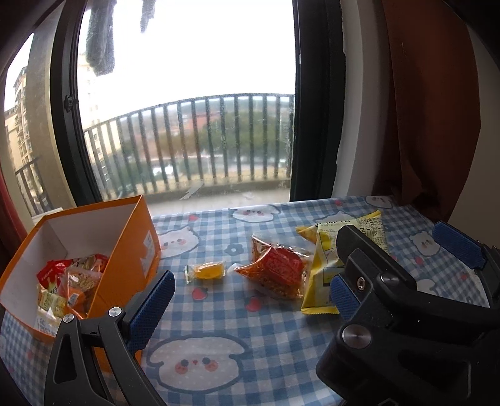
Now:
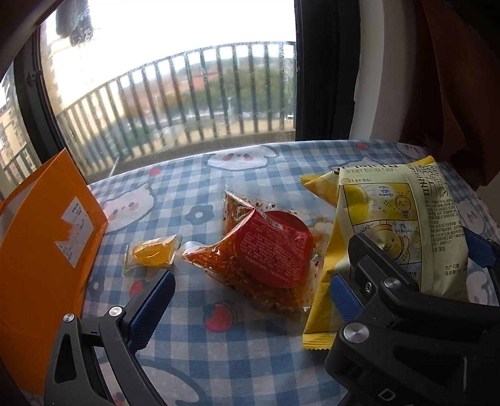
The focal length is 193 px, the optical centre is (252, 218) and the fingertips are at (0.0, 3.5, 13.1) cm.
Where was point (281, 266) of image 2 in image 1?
[287, 275]
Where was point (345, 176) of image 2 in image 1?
[320, 228]
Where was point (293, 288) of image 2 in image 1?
[293, 286]
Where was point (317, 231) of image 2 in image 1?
[305, 259]
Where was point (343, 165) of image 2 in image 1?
[322, 219]
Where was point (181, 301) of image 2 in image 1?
[229, 297]
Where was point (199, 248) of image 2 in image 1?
[242, 266]
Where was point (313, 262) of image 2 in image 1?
[303, 275]
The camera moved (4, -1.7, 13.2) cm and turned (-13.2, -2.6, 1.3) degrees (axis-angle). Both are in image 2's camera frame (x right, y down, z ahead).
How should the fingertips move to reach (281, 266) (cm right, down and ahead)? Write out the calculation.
Match in image 1: (287, 275)
Lens distortion: too large to triangulate
Depth by eye ≈ 13.5 cm
Right of the camera ≈ 2.1 cm
Down from the camera ≈ 3.5 cm
From the fingertips = (right, down, depth) − fingertips = (2.1, 3.5, 13.5) − (0.0, 3.5, 13.1) = (2.1, 0.0, 0.4) cm
Would closing now pinch that exact spot? maybe
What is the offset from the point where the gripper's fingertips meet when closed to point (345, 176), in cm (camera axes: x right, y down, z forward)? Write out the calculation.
Match in image 1: (320, 228)
Lens distortion: too large to triangulate
Depth by eye ≈ 11.6 cm
Right of the camera ≈ 6.2 cm
Down from the camera ≈ -2.7 cm
From the fingertips = (right, down, depth) − fingertips = (6.2, -2.7, 11.6) − (0.0, 3.5, 13.1) = (6.2, -6.2, -1.5) cm
Would closing now pinch that exact spot? no
